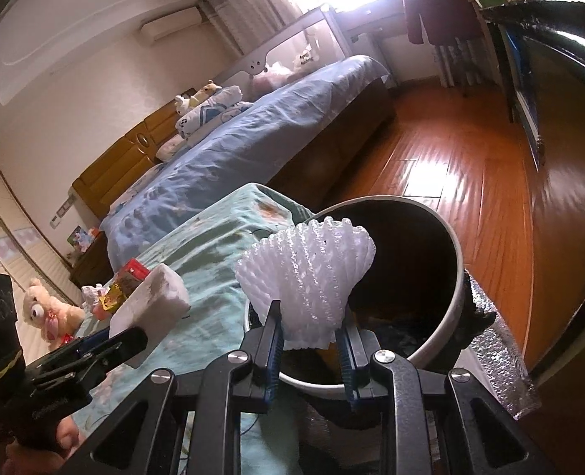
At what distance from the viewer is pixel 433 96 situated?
156.5 centimetres

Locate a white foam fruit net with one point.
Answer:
(308,277)

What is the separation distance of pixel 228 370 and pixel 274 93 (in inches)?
76.40

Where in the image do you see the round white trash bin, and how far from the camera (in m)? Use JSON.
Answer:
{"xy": [456, 248], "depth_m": 0.163}

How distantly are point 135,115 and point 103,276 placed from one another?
167.2 centimetres

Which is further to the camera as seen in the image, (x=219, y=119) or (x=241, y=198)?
(x=219, y=119)

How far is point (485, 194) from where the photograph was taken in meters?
0.734

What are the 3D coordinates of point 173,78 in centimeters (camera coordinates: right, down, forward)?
(-142.0, -186.9, 236.8)

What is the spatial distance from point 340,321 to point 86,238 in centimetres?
255.7

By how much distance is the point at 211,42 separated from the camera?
8.379 feet

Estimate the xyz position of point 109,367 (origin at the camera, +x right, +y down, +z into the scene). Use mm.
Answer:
(-123, 84, 122)

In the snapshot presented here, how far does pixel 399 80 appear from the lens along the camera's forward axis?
198.8 centimetres

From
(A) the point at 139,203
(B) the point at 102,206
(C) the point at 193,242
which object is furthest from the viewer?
(B) the point at 102,206

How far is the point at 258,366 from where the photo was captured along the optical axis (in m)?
0.075

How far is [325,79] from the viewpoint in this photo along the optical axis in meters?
1.097

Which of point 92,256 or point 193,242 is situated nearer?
point 193,242

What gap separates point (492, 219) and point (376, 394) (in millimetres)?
870

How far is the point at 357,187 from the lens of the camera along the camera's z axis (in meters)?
1.169

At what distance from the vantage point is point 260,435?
0.481 ft
